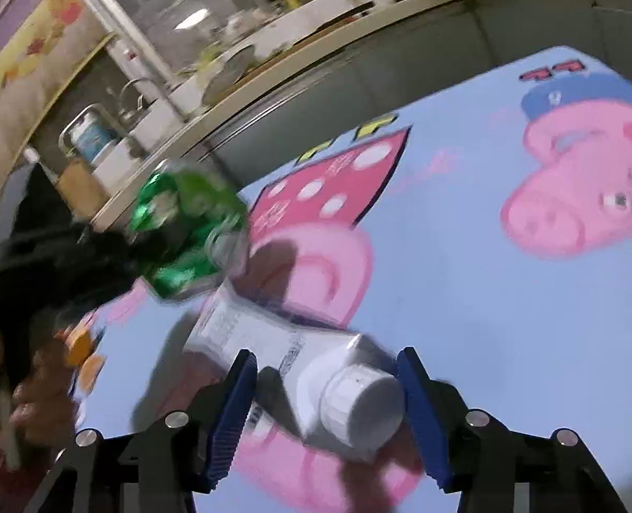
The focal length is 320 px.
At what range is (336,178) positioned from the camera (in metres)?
0.31

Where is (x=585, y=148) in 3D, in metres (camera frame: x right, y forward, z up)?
(0.175, 0.146, 0.075)

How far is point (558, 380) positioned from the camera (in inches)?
3.61

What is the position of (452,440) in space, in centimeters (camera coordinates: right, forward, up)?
(3.4, 6.5, -4.5)

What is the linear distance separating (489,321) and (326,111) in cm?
66.4

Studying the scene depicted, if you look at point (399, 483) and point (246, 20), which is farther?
point (246, 20)

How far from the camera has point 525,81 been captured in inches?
9.15

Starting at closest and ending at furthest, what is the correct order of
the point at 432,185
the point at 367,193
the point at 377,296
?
the point at 377,296
the point at 432,185
the point at 367,193

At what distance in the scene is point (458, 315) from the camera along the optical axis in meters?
0.14

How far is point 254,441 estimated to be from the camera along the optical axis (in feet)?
0.51

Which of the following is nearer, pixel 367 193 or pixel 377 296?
pixel 377 296

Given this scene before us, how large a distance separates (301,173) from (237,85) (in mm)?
474

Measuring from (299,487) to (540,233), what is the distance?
175 millimetres

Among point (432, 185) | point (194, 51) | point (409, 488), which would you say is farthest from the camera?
point (194, 51)

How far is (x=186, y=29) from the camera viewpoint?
1.05 m

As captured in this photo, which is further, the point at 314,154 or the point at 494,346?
the point at 314,154

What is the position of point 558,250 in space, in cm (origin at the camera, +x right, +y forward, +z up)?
(11.8, 12.5, 0.5)

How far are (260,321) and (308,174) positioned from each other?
0.25 m

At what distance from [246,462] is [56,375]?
161mm

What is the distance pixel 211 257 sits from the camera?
0.20m

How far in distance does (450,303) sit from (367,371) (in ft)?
0.25

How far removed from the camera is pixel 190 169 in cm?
20.6

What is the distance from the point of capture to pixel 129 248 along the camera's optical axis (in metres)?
0.18
